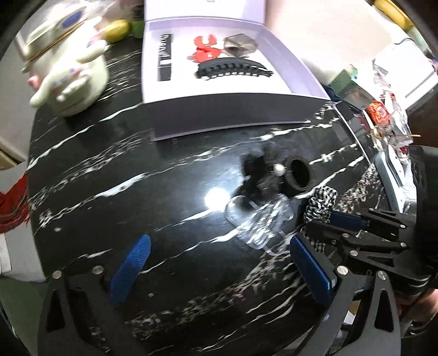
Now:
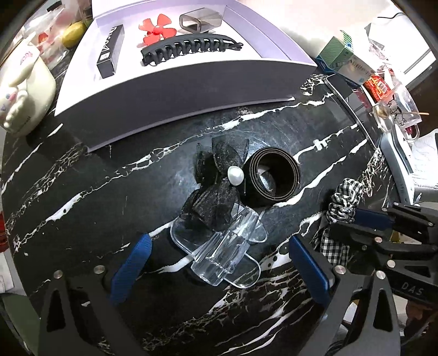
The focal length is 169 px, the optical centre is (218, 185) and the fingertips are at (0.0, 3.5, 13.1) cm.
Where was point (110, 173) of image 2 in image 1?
[174, 160]
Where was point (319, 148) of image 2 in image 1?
[325, 160]
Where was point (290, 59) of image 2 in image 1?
[311, 93]
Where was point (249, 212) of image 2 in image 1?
[280, 199]
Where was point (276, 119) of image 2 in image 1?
[297, 136]
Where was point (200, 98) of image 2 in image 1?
[245, 116]
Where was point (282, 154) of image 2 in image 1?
[303, 161]
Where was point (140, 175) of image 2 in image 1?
[202, 165]
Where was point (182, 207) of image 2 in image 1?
[235, 191]
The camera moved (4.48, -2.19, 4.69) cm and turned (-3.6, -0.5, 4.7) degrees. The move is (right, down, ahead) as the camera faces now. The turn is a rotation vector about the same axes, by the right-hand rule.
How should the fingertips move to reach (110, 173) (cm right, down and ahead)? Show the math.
Match in image 1: (174, 160)
Lens distortion: too large to triangulate
Depth ≈ 11.9 cm
Right of the camera ≈ -9.0 cm
Down from the camera ≈ -1.0 cm
From the fingertips = (right, down, depth) − fingertips = (-9.0, -1.0, 11.9) − (0.0, 3.5, 13.1) = (-9.0, -4.5, -1.2) cm
Would the fingertips close on that exact spot? no
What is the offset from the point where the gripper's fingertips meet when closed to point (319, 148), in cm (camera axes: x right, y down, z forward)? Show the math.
Match in image 1: (325, 160)
Lens distortion: too large to triangulate
Depth ≈ 15.7 cm
Right of the camera ≈ 11.0 cm
Down from the camera ≈ -4.0 cm
From the fingertips = (right, down, depth) − fingertips = (11.0, -4.0, 15.7) − (0.0, 3.5, 13.1) = (11.0, -7.5, 2.6) cm
Would the fingertips close on that exact spot? no
